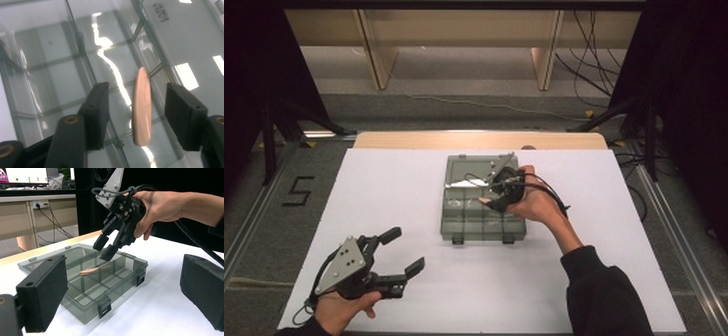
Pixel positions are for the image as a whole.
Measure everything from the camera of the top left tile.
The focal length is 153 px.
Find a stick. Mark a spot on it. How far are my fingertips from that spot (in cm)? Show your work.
Where the fingertips would meet: at (135, 92), depth ≈ 11.2 cm
Stick: at (142, 105), depth ≈ 15.5 cm
Ahead = object depth - fingertip depth = 15.5 - 11.2 = 4.3 cm
Right of the fingertips ≈ 1.0 cm
Down from the fingertips ≈ 1.5 cm
Straight-line distance = √(ahead² + right² + down²) = √(4.3² + 1.0² + 1.5²) = 4.7 cm
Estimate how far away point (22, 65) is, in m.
0.15
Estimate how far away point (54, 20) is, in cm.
17.0
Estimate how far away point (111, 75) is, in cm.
16.8
